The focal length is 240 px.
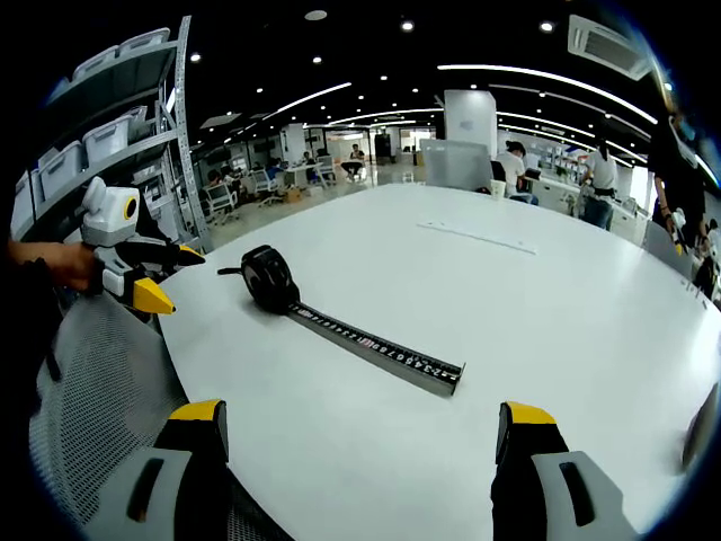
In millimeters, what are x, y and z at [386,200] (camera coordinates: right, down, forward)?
(78, -299, 785)

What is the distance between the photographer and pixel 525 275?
13.72 inches

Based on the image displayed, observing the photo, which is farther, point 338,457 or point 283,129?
point 283,129

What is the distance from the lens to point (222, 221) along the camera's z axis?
147.51 inches

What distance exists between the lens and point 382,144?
4830 mm

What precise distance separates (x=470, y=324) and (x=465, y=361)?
0.194 feet

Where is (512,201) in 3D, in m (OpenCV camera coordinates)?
(0.608, -0.351, 0.802)

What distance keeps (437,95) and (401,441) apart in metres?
5.613

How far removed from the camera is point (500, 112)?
12.071 feet

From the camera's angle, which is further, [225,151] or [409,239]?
[225,151]

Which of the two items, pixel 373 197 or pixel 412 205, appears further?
pixel 373 197

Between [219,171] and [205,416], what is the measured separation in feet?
20.027

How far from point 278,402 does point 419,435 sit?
0.430 ft

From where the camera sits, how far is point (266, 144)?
482.0 cm

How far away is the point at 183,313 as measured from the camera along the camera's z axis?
32.8 centimetres

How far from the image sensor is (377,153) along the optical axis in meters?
4.854

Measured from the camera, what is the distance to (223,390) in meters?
0.205

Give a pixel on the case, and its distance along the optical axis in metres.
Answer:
[272, 278], 0.290 metres
